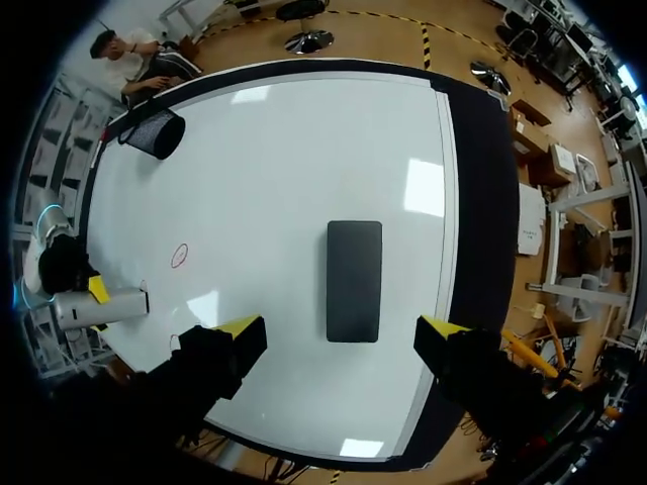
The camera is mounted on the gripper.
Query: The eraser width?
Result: Approximately 4.7 centimetres.
